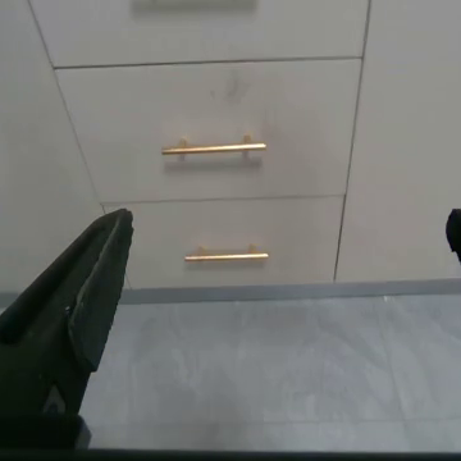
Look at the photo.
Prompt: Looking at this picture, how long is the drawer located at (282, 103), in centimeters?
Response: 41.9

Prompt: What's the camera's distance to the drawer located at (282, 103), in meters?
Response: 0.613

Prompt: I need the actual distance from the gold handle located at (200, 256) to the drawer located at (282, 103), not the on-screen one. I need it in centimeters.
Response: 34.8

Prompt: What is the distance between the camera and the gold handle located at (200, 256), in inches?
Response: 32.3

